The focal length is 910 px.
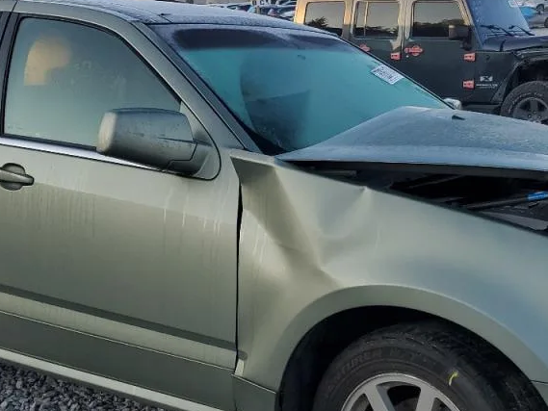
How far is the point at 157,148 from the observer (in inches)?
117

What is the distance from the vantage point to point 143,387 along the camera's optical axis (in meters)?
3.26

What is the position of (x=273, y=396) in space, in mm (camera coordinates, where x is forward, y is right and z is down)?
(2890, -3, 611)

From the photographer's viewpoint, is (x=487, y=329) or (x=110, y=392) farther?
(x=110, y=392)

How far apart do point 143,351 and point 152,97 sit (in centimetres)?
90

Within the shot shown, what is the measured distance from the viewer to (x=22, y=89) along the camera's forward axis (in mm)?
3634

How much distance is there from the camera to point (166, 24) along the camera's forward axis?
3.49 metres

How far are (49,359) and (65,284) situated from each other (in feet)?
1.16

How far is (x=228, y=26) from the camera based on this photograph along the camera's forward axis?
145 inches

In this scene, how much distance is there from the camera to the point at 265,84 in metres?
3.44

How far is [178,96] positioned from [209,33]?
470 mm

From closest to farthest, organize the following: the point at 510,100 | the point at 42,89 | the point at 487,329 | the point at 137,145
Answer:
the point at 487,329 → the point at 137,145 → the point at 42,89 → the point at 510,100

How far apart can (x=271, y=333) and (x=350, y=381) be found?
312mm

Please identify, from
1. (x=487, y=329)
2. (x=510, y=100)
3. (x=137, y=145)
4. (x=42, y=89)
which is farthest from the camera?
(x=510, y=100)

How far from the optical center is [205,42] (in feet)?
11.4

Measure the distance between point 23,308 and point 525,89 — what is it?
27.4 ft

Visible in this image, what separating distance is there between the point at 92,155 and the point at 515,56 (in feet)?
28.6

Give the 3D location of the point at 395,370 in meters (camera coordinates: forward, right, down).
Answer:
(2.61, 0.35, 0.48)

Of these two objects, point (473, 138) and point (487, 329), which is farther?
point (473, 138)

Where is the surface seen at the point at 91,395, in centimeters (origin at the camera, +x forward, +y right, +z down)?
(415, -84, 87)

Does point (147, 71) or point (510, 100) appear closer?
point (147, 71)

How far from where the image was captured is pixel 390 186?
2851 mm

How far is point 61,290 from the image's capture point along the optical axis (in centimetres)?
340
